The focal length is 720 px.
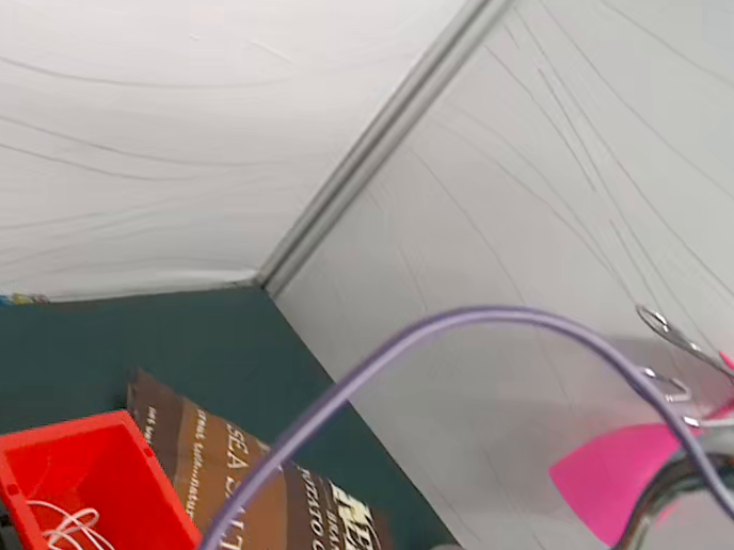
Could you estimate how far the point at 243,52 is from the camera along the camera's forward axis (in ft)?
2.007

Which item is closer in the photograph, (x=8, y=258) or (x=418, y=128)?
(x=8, y=258)

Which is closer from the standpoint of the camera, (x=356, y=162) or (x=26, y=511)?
(x=26, y=511)

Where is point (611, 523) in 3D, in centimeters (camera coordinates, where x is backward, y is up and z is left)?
(-69.4, -20.1, -19.4)

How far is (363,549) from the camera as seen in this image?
64.4 centimetres

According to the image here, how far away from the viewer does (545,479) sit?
81.6 cm

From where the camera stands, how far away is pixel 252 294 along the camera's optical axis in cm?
87.1

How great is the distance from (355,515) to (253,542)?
0.155m

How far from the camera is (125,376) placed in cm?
61.1

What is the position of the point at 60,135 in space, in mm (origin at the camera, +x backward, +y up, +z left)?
(-519, 103, 234)

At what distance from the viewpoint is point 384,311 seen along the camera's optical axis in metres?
0.892

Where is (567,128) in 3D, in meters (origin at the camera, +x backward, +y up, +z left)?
(-0.804, 0.132, -0.179)

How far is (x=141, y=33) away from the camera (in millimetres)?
514

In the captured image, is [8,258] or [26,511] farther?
[8,258]

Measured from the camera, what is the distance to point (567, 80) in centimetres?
80.4

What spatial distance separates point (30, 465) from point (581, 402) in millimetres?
563

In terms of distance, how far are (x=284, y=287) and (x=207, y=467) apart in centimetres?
40.1

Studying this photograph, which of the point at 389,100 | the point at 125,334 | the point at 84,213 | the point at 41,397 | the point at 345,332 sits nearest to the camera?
the point at 41,397

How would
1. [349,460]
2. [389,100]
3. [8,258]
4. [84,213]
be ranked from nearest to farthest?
1. [8,258]
2. [84,213]
3. [349,460]
4. [389,100]

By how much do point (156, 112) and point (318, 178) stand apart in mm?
310

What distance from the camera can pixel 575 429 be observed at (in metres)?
0.802

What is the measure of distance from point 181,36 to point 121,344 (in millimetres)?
265

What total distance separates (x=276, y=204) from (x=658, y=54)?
376 mm
